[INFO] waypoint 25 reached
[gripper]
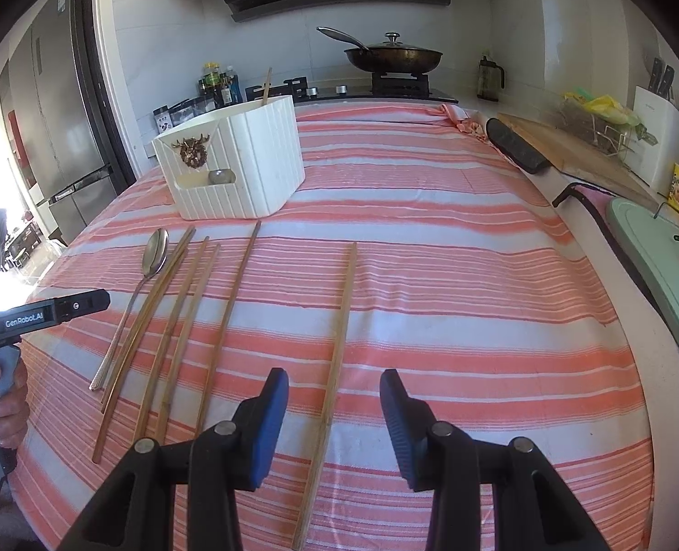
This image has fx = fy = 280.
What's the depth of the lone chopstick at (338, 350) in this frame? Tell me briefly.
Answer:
6.9 inches or so.
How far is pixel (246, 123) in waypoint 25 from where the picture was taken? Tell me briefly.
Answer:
I'd say 9.3 inches.
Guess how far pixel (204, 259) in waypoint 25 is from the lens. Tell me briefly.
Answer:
The depth is 10.4 inches.
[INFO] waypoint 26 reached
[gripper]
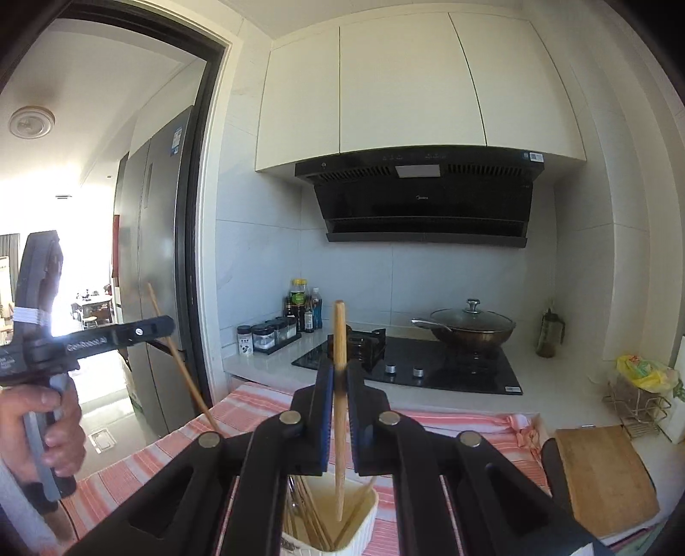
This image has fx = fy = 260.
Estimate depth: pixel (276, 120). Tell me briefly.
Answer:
Around 35.3 inches.
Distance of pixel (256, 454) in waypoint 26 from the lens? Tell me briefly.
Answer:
It's 2.4 inches away.
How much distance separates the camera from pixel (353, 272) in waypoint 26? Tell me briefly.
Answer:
49.6 inches.
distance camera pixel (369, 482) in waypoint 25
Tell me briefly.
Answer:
The camera is 4.4 inches from pixel (369, 482) in waypoint 25.
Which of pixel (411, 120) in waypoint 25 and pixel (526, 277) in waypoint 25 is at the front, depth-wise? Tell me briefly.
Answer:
Pixel (526, 277) in waypoint 25, by the look of it.
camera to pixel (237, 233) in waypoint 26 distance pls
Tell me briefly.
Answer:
36.2 inches, roughly.
